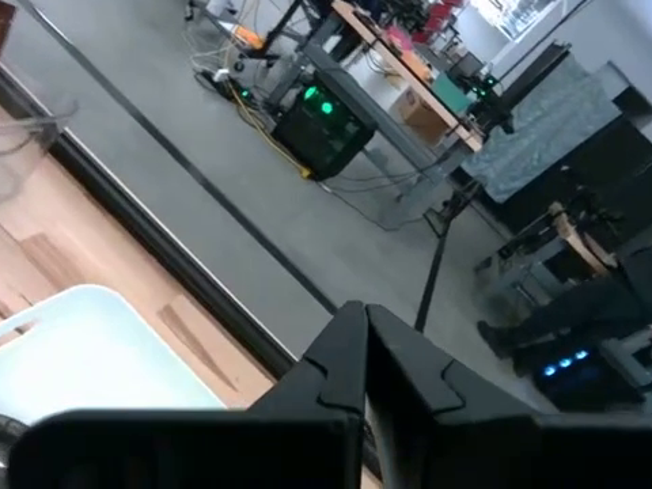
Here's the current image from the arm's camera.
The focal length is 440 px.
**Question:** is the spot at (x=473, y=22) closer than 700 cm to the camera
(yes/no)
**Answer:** yes

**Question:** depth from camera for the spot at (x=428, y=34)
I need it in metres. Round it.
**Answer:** About 3.85 m.

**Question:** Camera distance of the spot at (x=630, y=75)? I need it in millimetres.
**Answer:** I'd say 4327 mm.

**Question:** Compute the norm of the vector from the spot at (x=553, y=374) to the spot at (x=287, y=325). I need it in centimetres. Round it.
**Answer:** Roughly 239 cm in a straight line.

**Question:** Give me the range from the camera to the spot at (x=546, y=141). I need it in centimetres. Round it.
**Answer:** Around 489 cm.

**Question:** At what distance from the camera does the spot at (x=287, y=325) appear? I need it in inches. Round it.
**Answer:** The spot at (x=287, y=325) sits about 75 in away.

